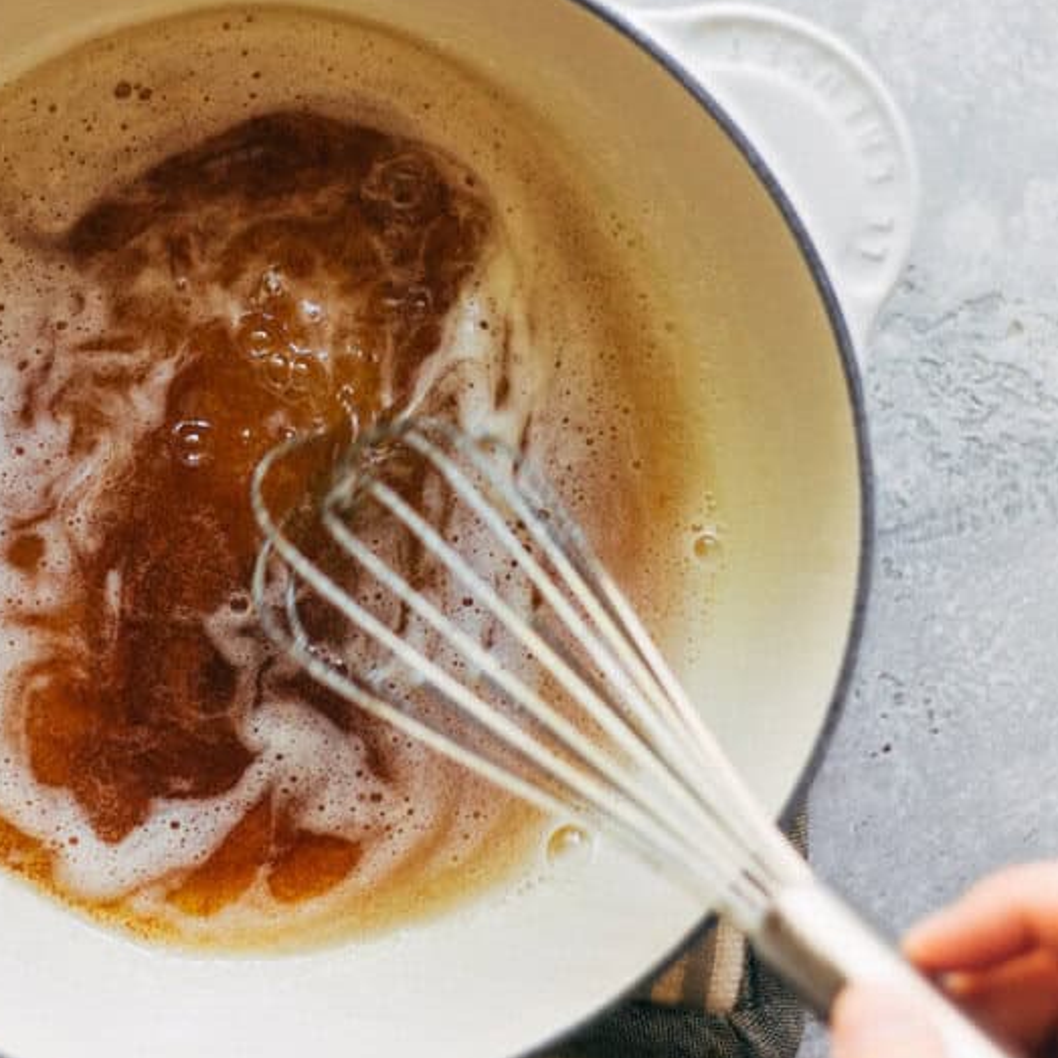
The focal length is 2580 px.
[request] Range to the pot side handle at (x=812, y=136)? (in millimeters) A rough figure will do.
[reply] 411 mm.
